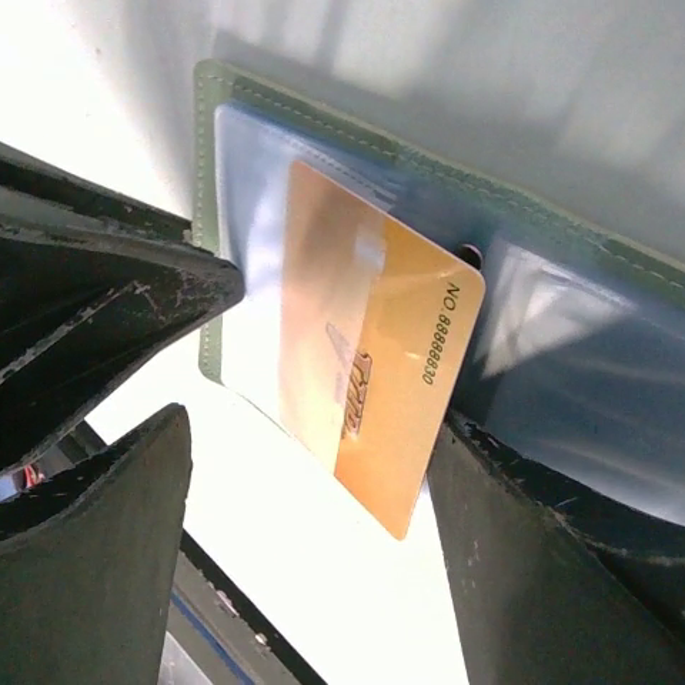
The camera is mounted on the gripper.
Query: Is 9 centimeters more than the distance from the fingertips to the orange-gold credit card at (417, 300)?
Result: yes
Query: How far to the left or right of where the gripper is pointing is the card holder at (660, 386), in centimetres? Digits only. Positive means right.
Result: 6.5
Query: The card holder at (660, 386) — depth, in centimetres? Digits only.
Result: 11.2
